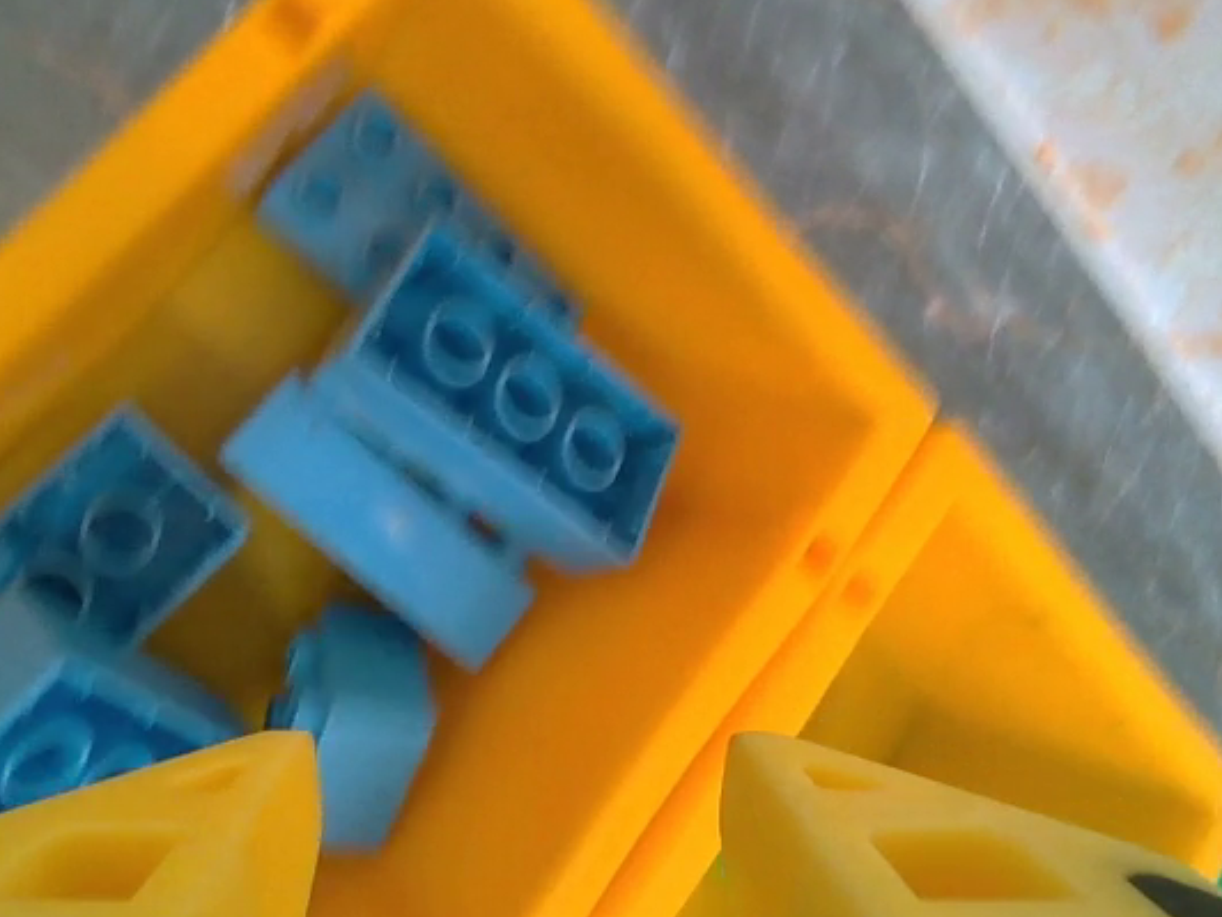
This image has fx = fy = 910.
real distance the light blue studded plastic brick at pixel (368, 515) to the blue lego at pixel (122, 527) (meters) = 0.04
